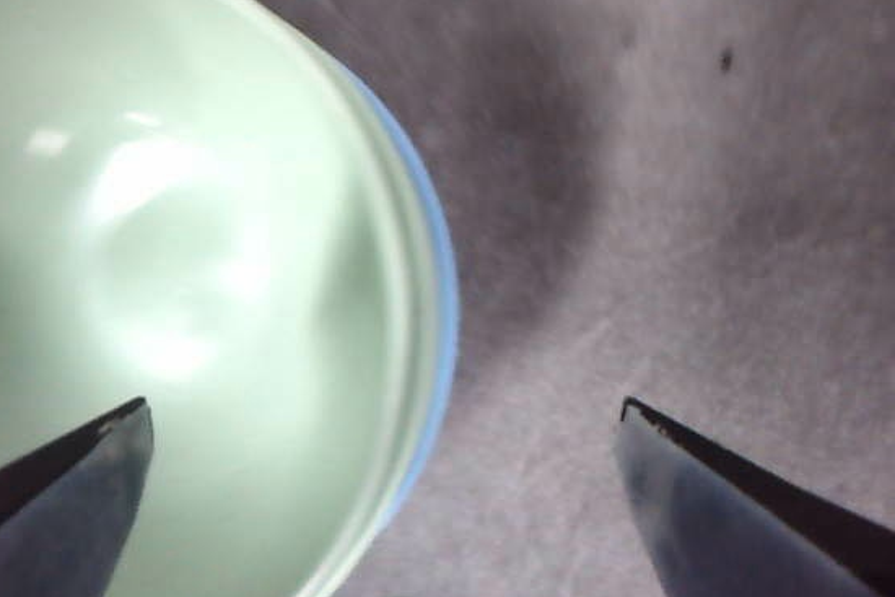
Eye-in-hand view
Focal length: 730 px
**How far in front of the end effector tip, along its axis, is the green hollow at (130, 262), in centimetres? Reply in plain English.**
Projected onto the approach axis, the distance from the fingertips to the green hollow at (130, 262) comes to 8.7 centimetres.

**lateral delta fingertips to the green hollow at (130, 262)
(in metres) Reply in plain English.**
The left/right gap between the gripper fingers and the green hollow at (130, 262) measures 0.072 metres left.

